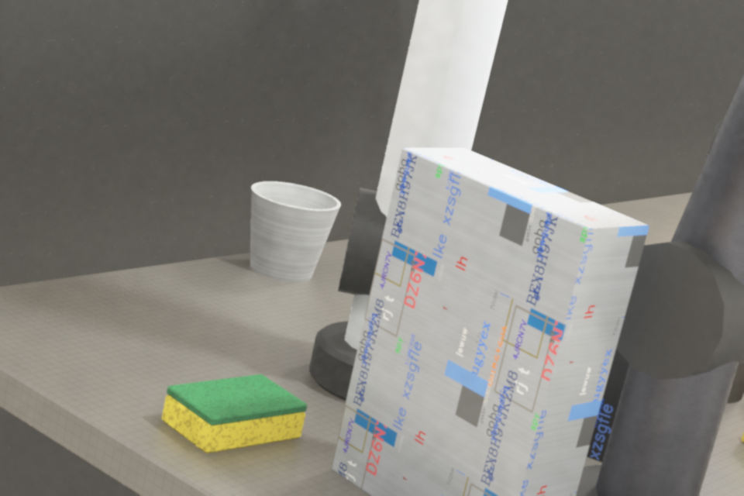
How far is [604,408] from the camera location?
113.4cm

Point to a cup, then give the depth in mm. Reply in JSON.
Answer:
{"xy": [289, 229], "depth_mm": 1379}

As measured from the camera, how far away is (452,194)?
0.936 meters

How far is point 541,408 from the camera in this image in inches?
35.15

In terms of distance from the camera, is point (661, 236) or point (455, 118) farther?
point (661, 236)

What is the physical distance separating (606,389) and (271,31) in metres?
0.619

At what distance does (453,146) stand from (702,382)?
0.885ft

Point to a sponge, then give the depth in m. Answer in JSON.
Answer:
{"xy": [233, 412], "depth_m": 1.018}

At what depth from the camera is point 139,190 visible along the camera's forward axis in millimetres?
1498

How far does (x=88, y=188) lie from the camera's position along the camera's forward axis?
1.444 m

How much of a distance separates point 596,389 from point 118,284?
0.519 metres

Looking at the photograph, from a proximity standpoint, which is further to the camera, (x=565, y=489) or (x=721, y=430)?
(x=721, y=430)

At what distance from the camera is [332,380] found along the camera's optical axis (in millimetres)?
1151

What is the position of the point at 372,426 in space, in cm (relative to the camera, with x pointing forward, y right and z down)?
(99.7, 0.0, 11.9)

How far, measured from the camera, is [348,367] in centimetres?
114.2

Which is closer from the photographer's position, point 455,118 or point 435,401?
point 435,401

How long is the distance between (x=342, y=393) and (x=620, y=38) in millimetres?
1142

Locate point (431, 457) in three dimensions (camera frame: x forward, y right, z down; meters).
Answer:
(0.960, 0.038, 0.134)

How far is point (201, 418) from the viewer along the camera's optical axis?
1010mm
